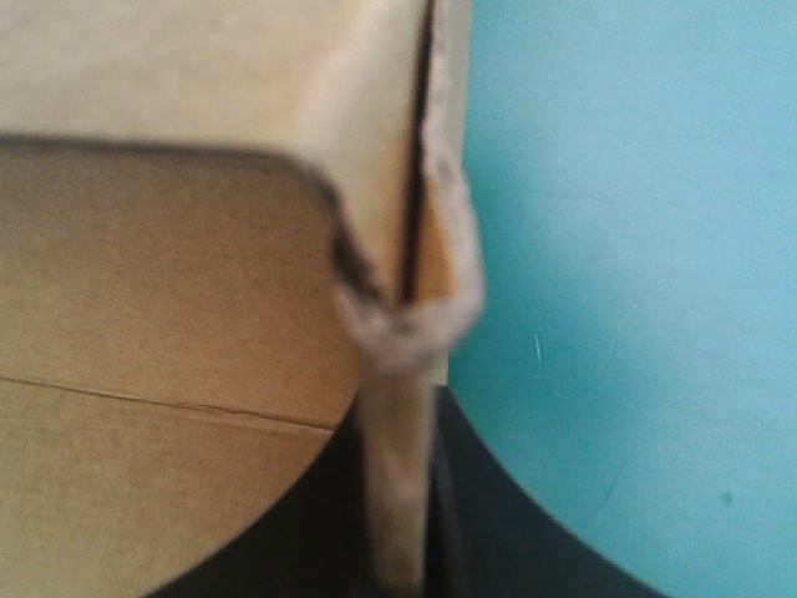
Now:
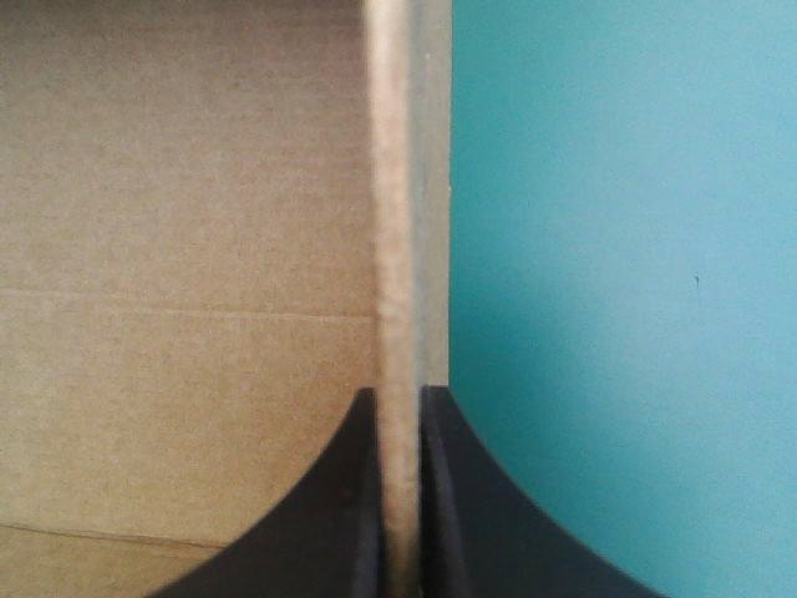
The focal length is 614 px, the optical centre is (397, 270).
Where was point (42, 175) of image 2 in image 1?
out of view
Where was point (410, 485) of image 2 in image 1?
moved
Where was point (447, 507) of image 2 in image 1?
on the gripper
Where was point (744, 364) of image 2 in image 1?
out of view
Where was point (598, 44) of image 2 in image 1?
out of view
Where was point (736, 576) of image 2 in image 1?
out of view
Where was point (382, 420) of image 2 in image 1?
moved
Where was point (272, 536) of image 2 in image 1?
on the gripper
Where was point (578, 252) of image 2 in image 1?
out of view
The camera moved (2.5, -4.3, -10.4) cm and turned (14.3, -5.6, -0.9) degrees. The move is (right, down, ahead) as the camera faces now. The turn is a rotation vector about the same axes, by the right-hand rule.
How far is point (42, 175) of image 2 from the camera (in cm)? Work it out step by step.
In image 1: out of view, so can't triangulate
Depth ~ 17.1 cm
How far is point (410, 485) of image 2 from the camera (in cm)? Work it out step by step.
In image 1: it moved, so can't triangulate
Depth ~ 9.2 cm
